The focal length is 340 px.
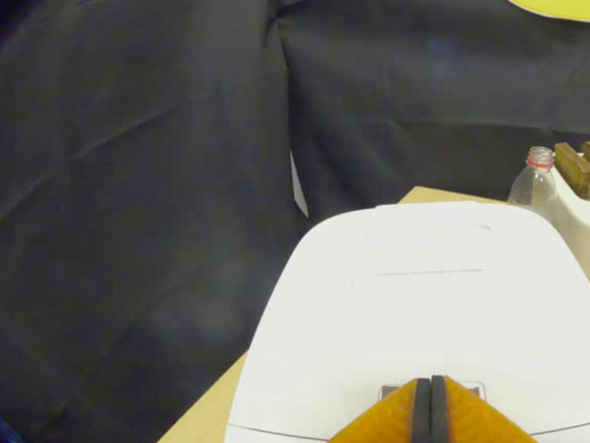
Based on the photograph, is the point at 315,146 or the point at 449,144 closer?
the point at 449,144

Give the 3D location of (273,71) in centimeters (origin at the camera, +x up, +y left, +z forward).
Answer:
(44.7, 9.5, 81.9)

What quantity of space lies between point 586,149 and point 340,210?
2.472 ft

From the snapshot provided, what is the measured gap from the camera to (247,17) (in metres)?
0.708

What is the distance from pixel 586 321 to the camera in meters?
0.126

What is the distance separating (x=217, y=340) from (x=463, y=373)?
836 millimetres

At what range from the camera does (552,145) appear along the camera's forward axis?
20.15 inches

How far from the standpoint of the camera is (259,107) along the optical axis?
2.709ft

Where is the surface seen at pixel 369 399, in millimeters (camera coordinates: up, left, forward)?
(-102, -30, 143)

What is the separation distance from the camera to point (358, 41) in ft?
2.218

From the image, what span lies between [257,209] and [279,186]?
97 millimetres

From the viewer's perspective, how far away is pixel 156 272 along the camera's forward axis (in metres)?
0.724

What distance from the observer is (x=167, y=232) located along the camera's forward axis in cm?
73.3

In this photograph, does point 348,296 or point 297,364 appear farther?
point 348,296

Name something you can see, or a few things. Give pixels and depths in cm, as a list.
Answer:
- white rice cooker (438, 309): 18.1 cm

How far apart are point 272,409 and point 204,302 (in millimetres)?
720

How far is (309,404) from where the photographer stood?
0.150 metres

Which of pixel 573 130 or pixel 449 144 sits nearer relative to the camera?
pixel 573 130
